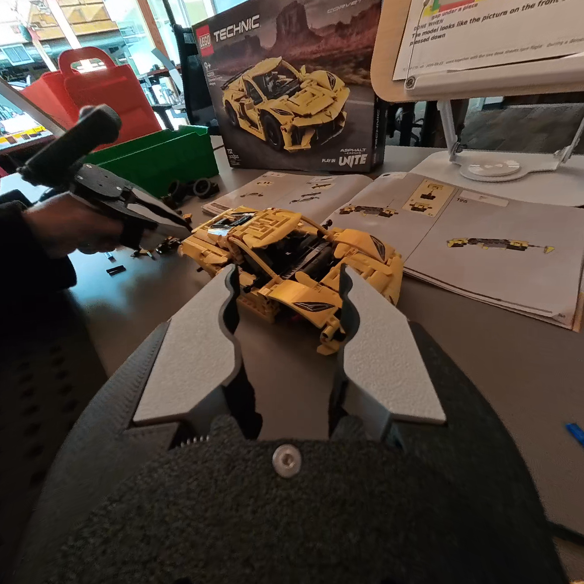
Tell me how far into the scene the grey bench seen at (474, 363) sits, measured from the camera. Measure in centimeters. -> 18.2
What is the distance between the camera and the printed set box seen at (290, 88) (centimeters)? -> 44.7
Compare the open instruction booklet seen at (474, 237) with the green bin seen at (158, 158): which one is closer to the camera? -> open instruction booklet
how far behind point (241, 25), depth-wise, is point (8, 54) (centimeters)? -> 343.3
